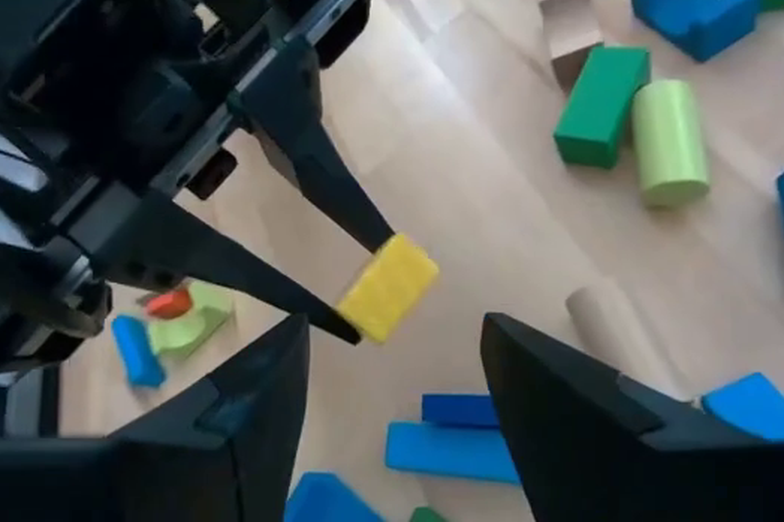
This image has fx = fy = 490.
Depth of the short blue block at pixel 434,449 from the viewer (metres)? Maybe 0.255 metres.
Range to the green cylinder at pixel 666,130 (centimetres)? I'd say 24.1 centimetres.
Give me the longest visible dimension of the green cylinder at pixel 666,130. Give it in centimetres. Around 6.5 centimetres, longest side.
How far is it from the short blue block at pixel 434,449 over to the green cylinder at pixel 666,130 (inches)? About 7.9 inches.
